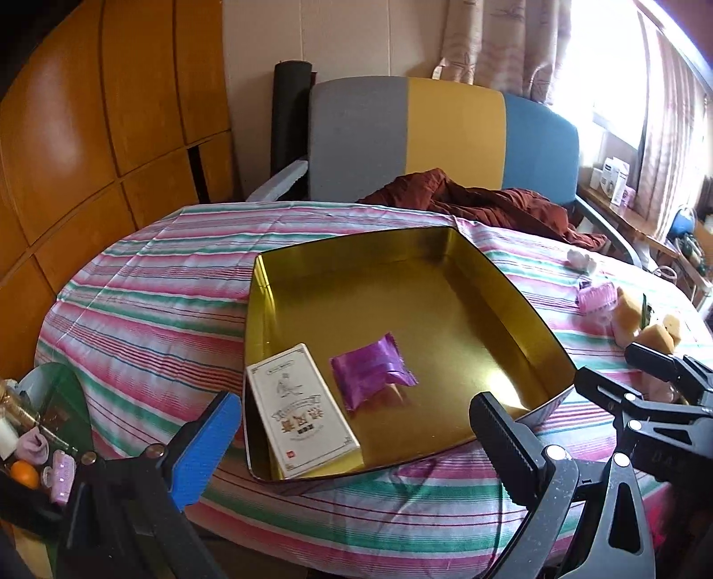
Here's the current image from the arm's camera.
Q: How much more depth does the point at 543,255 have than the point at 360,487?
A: 0.244m
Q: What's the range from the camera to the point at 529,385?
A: 0.233m
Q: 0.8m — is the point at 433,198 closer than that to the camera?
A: yes
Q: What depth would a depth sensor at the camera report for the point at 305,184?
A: 1.003m
